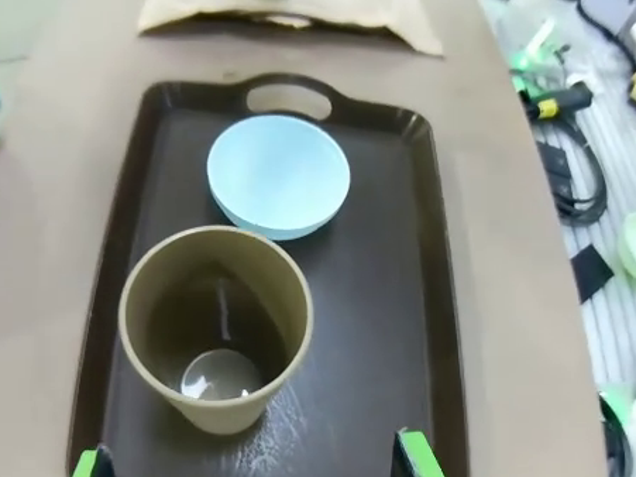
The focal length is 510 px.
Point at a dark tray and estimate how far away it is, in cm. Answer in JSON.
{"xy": [380, 373], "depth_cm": 39.4}
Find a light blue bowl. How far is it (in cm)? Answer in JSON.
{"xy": [279, 174], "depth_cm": 39.4}
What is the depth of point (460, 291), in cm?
44.0
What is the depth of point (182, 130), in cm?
46.9
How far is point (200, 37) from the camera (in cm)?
53.4
